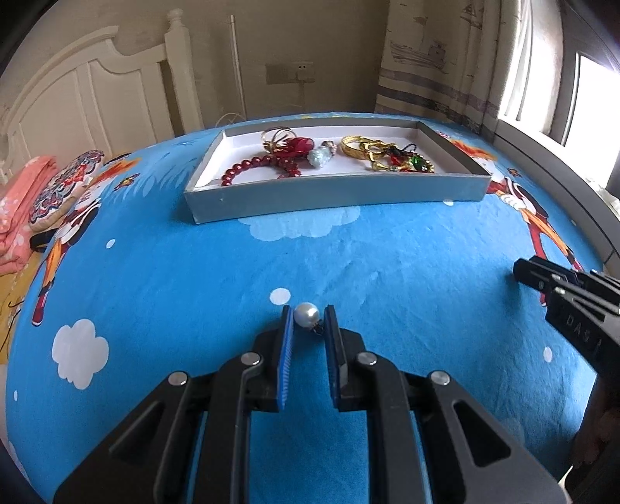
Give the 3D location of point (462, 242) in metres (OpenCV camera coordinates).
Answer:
(0.127, -0.011, 0.168)

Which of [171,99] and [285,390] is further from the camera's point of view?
[171,99]

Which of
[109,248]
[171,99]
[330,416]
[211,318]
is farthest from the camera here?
[171,99]

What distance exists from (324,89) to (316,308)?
0.897 m

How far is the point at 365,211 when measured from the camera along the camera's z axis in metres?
0.194

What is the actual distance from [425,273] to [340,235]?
6.8 cm

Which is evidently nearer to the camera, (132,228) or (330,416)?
(330,416)

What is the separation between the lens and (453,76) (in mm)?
412

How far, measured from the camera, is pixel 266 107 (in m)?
0.768

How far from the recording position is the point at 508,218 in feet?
0.626

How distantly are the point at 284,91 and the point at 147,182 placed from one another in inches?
27.96

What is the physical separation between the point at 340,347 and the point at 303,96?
0.924 m

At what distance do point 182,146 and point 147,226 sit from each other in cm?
19.0

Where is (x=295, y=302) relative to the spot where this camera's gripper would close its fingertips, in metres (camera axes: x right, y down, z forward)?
(-0.008, -0.007, 0.009)

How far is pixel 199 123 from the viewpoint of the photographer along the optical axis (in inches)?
27.98

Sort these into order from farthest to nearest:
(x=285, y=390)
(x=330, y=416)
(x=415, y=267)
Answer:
(x=415, y=267) → (x=330, y=416) → (x=285, y=390)

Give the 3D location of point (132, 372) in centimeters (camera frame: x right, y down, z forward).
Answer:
(-10.9, 7.3, 10.4)

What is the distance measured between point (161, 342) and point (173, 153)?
299 millimetres

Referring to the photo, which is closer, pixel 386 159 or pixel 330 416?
pixel 330 416

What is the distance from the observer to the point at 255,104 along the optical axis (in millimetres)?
753

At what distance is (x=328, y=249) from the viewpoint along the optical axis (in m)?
0.167

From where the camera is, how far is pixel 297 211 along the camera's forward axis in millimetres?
196

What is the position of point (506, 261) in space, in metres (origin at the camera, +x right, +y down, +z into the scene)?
(0.169, 0.005, 0.152)

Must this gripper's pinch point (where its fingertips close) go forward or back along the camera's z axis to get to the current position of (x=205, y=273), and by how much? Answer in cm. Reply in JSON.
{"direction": "forward", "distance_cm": 2.6}

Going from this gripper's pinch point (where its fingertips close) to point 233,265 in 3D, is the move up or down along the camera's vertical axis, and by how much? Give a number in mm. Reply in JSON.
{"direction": "up", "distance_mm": 28}

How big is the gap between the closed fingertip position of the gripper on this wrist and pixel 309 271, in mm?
35

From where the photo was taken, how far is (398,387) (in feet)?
0.199
